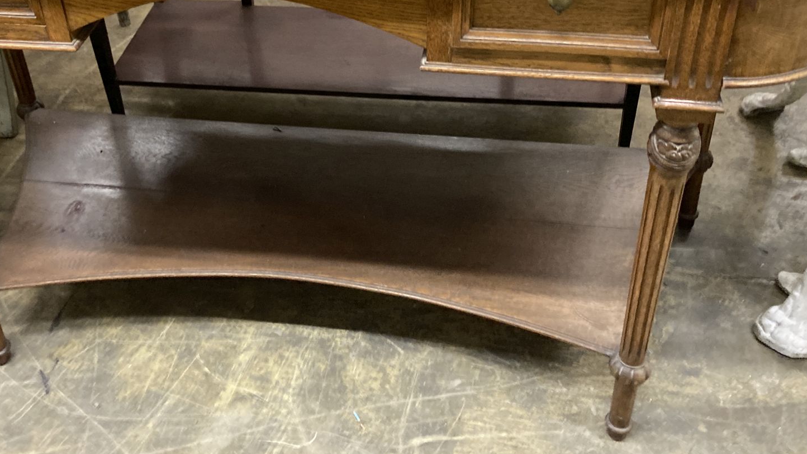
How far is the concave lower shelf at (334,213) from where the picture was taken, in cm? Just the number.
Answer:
189.9
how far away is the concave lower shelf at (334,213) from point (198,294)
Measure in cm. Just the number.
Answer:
31.1
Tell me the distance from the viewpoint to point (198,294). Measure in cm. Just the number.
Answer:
201.9
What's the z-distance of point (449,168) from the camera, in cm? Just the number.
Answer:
199.0
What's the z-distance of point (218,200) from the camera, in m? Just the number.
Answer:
1.949
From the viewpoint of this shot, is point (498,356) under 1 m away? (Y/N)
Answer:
N
